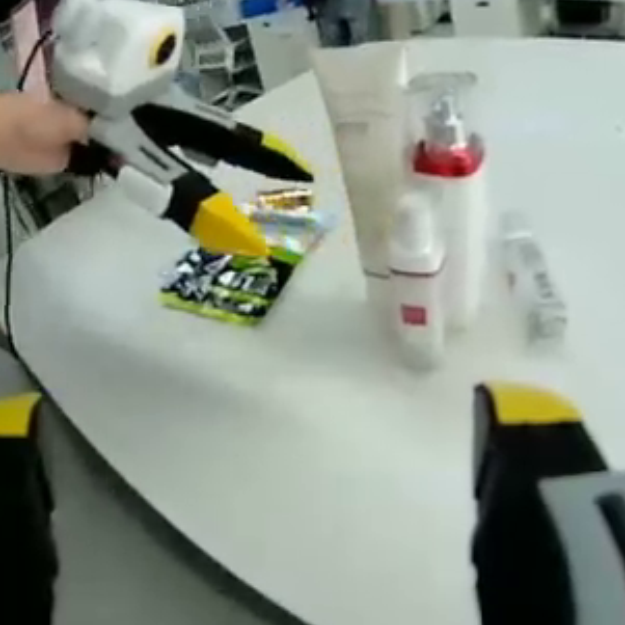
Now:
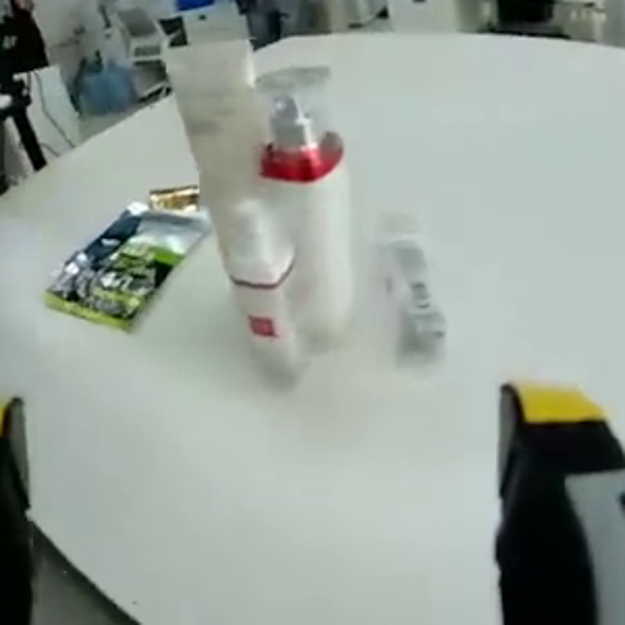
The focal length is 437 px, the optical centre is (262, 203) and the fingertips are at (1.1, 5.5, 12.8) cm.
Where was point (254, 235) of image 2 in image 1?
[415, 228]
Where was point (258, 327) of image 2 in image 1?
[410, 315]
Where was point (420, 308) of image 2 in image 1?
[543, 297]
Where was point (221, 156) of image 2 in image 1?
[370, 155]
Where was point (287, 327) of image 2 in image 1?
[438, 315]
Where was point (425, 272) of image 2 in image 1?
[545, 264]
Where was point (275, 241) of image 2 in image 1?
[433, 234]
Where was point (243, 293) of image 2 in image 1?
[392, 285]
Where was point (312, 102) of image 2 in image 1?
[462, 104]
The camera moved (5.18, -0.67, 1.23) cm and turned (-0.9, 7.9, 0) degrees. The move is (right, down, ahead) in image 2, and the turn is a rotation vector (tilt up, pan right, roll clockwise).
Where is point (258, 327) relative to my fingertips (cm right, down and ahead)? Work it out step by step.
In image 1: (410, 315)
Lens distortion: too large to triangulate
Depth by eye ≈ 22.6 cm
Right of the camera ≈ -0.2 cm
Down from the camera ≈ 6.6 cm
Offset = (right, down, depth) - fingertips = (-0.2, 6.6, 22.6) - (1.1, 5.5, 12.8) = (-1.3, 1.1, 9.8) cm
Between the fingers? no
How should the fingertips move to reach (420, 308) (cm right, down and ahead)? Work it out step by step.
In image 1: (543, 297)
Lens distortion: too large to triangulate
Depth by eye ≈ 24.1 cm
Right of the camera ≈ 9.4 cm
Down from the camera ≈ 6.2 cm
Offset = (right, down, depth) - fingertips = (9.4, 6.2, 24.1) - (1.1, 5.5, 12.8) = (8.3, 0.7, 11.3) cm
Between the fingers? no
